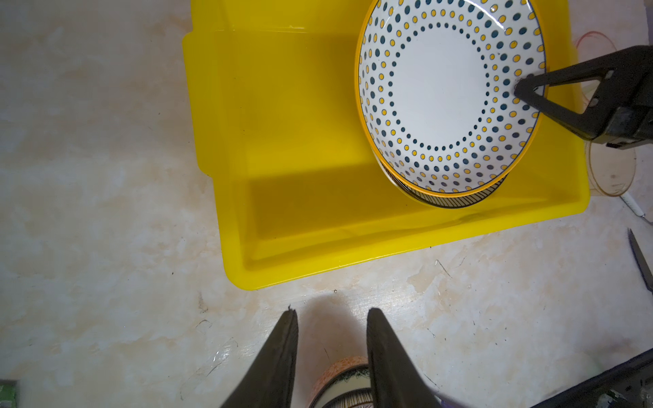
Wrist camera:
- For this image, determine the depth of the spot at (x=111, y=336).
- 218 millimeters.
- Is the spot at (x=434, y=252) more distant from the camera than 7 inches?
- Yes.
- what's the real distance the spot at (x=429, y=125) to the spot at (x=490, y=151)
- 72 millimeters.
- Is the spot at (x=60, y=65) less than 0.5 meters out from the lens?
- Yes.
